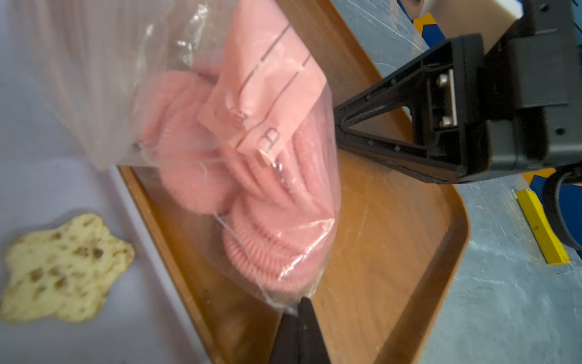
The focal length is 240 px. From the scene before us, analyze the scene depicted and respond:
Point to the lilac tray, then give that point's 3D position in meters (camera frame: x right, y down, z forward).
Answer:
(43, 134), at (-0.090, -0.016, 0.089)

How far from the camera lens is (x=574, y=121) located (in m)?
0.085

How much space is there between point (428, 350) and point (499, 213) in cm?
21.7

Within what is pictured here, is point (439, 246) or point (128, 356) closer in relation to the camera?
point (128, 356)

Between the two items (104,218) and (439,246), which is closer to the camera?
(104,218)

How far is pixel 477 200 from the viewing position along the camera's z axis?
0.255 m

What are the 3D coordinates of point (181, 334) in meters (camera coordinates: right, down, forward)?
(-0.038, 0.050, 0.085)

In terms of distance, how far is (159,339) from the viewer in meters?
0.084

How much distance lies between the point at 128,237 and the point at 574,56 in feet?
0.593

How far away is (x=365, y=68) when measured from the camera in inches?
8.97

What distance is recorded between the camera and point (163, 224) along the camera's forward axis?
96 mm

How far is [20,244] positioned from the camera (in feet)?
0.240

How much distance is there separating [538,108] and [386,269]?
4.10 inches

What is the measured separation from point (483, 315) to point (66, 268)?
25.5cm

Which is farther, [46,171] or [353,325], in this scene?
[353,325]

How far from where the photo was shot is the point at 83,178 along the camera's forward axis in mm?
90

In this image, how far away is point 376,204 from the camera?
164 mm

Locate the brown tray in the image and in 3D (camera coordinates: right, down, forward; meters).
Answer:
(390, 247), at (0.066, 0.041, 0.155)

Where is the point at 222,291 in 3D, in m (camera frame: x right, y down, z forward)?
(-0.028, 0.041, 0.098)

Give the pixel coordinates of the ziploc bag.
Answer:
(196,61)
